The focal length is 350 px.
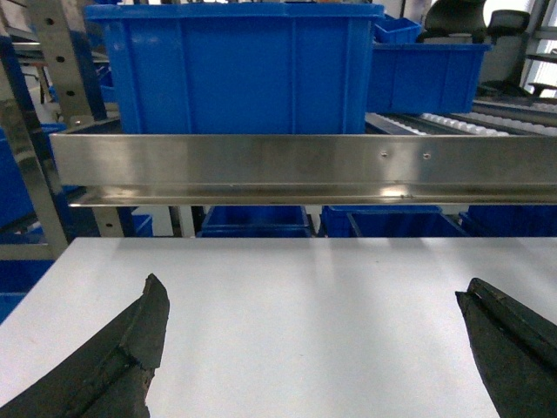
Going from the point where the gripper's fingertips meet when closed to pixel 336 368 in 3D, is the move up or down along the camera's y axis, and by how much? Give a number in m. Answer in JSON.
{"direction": "down", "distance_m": 0.138}

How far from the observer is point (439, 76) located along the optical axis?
93.1 centimetres

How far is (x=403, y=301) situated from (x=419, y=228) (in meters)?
0.930

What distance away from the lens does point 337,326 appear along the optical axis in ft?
1.384

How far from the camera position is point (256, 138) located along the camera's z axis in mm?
457

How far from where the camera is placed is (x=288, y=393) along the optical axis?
1.138ft

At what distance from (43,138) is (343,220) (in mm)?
957

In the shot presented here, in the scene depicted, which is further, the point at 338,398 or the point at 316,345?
the point at 316,345

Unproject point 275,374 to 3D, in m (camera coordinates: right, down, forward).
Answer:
(-0.012, 0.164, 0.364)

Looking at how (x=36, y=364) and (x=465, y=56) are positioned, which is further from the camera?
(x=465, y=56)

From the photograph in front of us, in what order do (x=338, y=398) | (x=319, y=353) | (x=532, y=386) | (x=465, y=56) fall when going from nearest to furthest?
(x=532, y=386), (x=338, y=398), (x=319, y=353), (x=465, y=56)

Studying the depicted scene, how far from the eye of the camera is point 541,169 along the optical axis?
50.1 cm

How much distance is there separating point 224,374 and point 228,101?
1.069 feet

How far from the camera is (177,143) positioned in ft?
1.511

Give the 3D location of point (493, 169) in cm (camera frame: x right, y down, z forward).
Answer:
(29.4, -6.8, 49.8)

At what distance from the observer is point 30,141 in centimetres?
54.4

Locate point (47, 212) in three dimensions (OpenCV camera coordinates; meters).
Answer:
(-0.411, -0.007, 0.601)

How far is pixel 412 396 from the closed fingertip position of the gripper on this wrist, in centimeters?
31.2

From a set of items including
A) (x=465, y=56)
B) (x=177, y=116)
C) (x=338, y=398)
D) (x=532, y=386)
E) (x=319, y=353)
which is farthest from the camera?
(x=465, y=56)

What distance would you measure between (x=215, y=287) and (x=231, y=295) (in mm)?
29

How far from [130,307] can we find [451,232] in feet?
4.155

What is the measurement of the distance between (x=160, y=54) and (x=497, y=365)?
46.6 cm

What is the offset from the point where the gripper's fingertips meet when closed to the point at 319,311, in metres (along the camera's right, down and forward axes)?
(0.033, 0.097, 0.345)

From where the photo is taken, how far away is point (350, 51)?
1.407 feet

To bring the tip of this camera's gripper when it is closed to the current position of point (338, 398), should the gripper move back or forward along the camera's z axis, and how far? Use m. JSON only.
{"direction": "forward", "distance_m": 0.243}

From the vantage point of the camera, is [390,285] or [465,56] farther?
[465,56]

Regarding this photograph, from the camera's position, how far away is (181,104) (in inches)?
17.92
